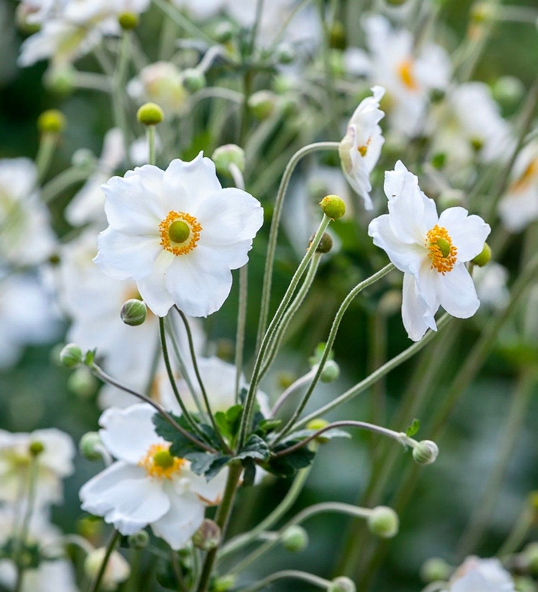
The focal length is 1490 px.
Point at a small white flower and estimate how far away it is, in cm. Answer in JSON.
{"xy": [428, 251], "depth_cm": 52.6}
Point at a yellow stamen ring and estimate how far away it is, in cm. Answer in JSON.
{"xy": [440, 249], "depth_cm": 52.7}
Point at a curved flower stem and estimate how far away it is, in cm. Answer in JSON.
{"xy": [273, 327], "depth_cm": 51.5}
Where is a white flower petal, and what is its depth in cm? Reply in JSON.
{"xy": [125, 497], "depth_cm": 57.5}
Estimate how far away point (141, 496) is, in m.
0.58
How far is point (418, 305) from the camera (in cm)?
51.9
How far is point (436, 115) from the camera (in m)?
0.83
